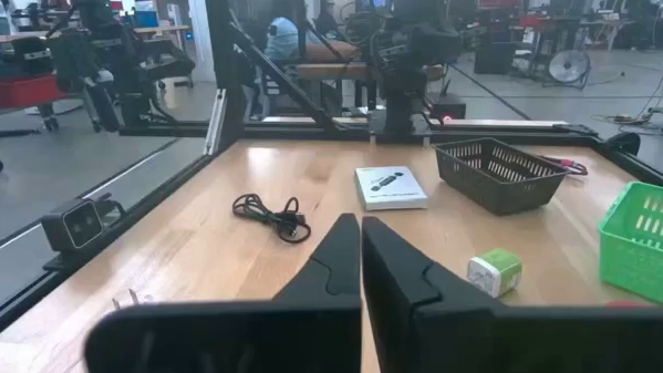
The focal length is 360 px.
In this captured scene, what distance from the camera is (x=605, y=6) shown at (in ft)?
12.678

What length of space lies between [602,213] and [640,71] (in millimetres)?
4963

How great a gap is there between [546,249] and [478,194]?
11.4 centimetres

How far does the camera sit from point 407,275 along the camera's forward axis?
0.072 meters

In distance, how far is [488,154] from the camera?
0.581m

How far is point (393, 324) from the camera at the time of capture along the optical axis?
75 mm

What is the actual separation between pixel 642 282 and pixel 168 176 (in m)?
0.631

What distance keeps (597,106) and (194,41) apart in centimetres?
424.3

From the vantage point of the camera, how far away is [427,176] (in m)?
0.584

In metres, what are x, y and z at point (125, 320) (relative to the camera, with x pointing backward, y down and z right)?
(-0.035, 0.013, -0.020)

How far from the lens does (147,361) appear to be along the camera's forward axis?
0.036 metres

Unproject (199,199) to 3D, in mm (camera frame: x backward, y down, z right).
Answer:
(-524, 19, -192)

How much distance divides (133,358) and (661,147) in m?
4.274

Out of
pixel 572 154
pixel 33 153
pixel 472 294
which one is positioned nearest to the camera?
pixel 472 294

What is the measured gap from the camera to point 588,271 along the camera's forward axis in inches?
14.32

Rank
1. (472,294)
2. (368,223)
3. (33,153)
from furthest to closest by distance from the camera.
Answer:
1. (33,153)
2. (368,223)
3. (472,294)

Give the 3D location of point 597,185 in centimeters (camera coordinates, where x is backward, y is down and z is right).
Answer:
(-54.1, -0.2, 40.3)

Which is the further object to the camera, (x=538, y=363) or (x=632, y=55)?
(x=632, y=55)

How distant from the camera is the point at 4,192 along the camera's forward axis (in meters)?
2.210

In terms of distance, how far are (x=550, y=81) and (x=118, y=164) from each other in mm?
4556

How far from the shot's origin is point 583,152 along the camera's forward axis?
0.668m

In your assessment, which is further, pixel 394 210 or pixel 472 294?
pixel 394 210

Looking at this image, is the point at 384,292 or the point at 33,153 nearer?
the point at 384,292
